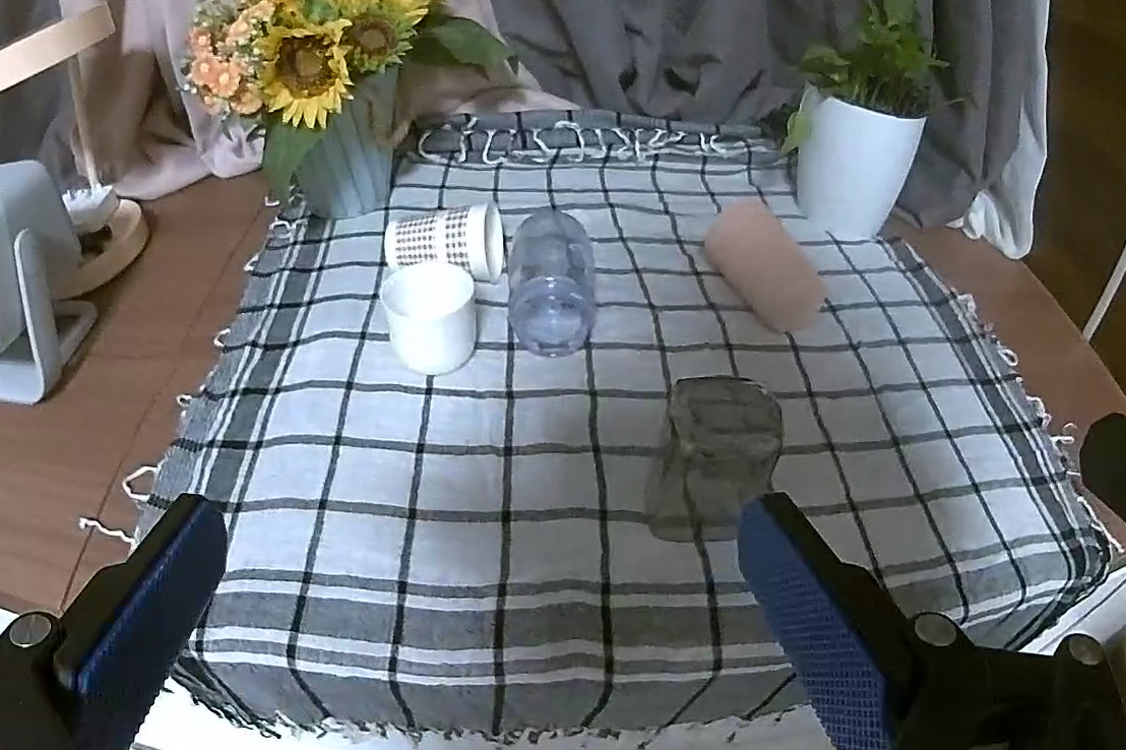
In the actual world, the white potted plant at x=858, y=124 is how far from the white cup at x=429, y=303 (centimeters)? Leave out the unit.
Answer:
44.1
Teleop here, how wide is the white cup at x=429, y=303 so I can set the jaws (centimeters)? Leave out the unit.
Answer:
6.2
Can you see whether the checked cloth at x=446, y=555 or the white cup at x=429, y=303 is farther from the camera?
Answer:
white cup
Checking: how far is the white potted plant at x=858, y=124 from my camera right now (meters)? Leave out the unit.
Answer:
0.502
